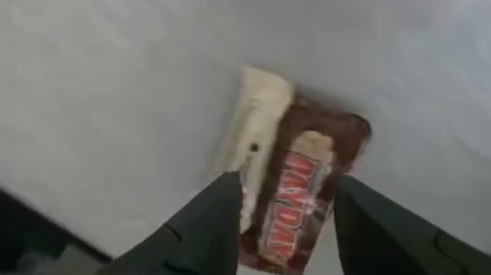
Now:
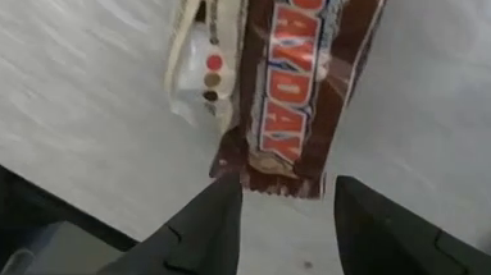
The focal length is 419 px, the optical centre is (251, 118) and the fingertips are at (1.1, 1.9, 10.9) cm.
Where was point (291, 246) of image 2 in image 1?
out of view
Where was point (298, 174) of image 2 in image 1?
[288, 266]
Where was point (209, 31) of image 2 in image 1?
[243, 179]
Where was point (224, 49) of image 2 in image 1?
[250, 190]
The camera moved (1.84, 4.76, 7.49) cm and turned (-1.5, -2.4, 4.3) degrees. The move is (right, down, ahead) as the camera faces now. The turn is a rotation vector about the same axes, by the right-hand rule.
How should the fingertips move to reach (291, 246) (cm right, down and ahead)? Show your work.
Same point in image 1: out of view, so can't triangulate
Estimated depth ≈ 17.9 cm
Right of the camera = (x − centre x) × depth / focal length = (291 − 251) × 17.9 / 419 = 1.7 cm
Down from the camera = (y − centre y) × depth / focal length = (246 − 118) × 17.9 / 419 = 5.5 cm
Offset = (right, down, depth) − fingertips = (1.7, 5.5, 17.9) − (1.1, 1.9, 10.9) = (0.6, 3.6, 7.0) cm
Between the fingers? no
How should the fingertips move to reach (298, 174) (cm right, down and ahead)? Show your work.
Same point in image 1: (288, 266)
Lens distortion: small
Corrected for the turn = (288, 266) rotated by (1.5, 2.4, -4.3) degrees = (316, 251)
Disparity in y = 251 − 174 = 77 px
Pixels from centre = 251 − 118 = 133 px
Depth = (focal length × move down − pixels from centre × move ahead) / disparity = (419 × 4.76 − 133 × 7.49) / 77 = (1994.44 − 996.17) / 77 = 998.27 / 77 = 13.0 cm
Right of the camera = (x − centre x) × depth / focal length = (298 − 251) × 13.0 / 419 = 1.5 cm
Down from the camera = (y − centre y) × depth / focal length = (174 − 118) × 13.0 / 419 = 1.7 cm
Offset = (right, down, depth) − fingertips = (1.5, 1.7, 13.0) − (1.1, 1.9, 10.9) = (0.4, -0.2, 2.1) cm
Between the fingers? no
